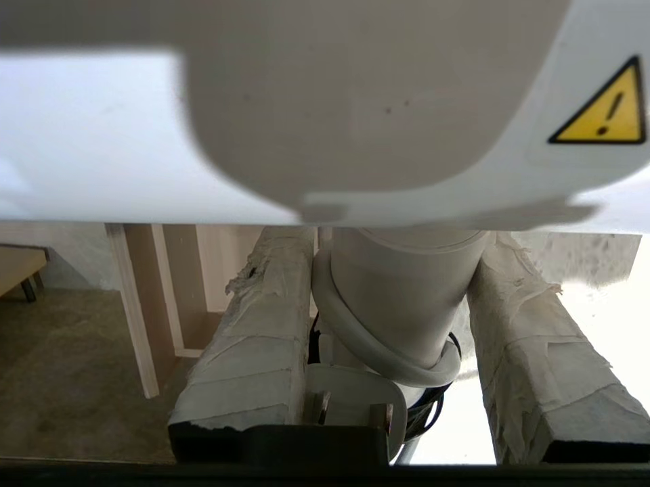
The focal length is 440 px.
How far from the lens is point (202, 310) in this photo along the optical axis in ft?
2.658

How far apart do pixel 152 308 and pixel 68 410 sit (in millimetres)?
350

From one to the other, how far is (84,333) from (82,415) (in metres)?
0.255

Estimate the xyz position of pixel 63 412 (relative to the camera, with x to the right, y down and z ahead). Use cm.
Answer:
(-47.7, 31.0, 82.3)

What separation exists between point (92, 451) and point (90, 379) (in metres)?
0.185

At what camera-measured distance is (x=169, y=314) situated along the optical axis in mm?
702

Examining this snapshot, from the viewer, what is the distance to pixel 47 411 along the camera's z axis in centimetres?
82.8

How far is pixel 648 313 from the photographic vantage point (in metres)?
0.315

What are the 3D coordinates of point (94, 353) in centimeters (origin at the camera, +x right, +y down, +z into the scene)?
(-49.2, 23.6, 96.2)

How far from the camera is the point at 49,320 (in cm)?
106.1

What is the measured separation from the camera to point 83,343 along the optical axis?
99.3 cm

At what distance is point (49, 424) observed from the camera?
2.632 ft

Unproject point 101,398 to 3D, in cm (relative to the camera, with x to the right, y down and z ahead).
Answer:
(-42.2, 29.4, 84.9)

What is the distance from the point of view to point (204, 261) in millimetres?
796

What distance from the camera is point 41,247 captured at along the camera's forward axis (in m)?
1.198
